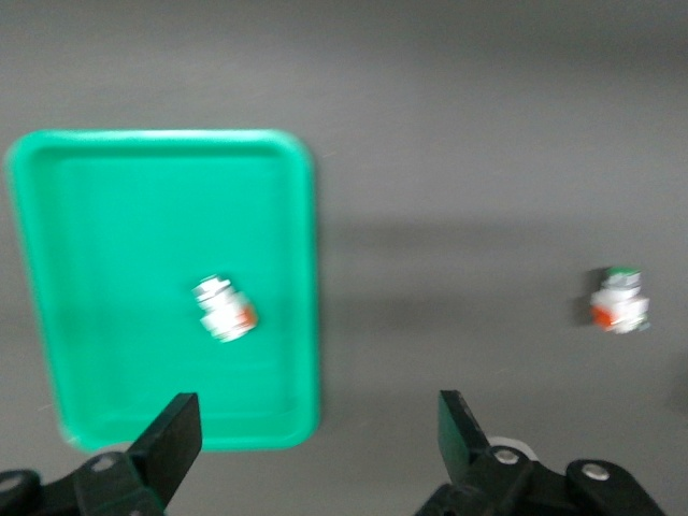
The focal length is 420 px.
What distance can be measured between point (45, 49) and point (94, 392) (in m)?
0.338

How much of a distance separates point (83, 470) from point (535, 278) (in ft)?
1.439

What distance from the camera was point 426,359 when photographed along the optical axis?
1.531 ft

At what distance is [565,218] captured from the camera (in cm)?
43.1

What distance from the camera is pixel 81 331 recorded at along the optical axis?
1.399ft

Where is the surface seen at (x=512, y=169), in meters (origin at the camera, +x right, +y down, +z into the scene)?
(0.165, -0.093, 0.415)

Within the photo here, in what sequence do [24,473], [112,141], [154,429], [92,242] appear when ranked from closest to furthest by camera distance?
[24,473] → [154,429] → [112,141] → [92,242]

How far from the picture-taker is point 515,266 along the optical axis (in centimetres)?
44.2

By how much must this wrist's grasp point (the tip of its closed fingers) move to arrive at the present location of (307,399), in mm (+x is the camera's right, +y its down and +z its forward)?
(-31, 83, 278)

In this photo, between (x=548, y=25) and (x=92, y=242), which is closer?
(x=548, y=25)

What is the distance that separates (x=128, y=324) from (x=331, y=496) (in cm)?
31.6

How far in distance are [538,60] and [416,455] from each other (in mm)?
447

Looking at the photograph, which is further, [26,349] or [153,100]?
[26,349]

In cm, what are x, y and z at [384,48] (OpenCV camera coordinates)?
(3.4, -19.6, 38.0)

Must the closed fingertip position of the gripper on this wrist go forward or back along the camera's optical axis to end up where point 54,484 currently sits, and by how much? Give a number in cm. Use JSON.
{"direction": "back", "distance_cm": 5.7}

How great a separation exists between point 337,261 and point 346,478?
275 mm

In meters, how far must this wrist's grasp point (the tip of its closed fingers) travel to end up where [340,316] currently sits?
0.284

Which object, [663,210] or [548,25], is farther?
[663,210]

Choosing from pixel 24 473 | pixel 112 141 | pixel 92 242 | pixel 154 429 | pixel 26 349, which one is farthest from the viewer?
pixel 26 349

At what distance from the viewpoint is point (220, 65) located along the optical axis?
1.235 ft

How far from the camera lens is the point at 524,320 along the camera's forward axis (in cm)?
46.0

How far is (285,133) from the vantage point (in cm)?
39.5

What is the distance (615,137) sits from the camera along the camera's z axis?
1.349 ft

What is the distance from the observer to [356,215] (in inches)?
16.52

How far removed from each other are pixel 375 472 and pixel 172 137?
0.435 meters

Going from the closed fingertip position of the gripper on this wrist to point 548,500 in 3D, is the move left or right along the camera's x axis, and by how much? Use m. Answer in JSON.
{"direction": "right", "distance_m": 0.058}

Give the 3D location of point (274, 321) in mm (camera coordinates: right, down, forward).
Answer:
(-77, 63, 444)
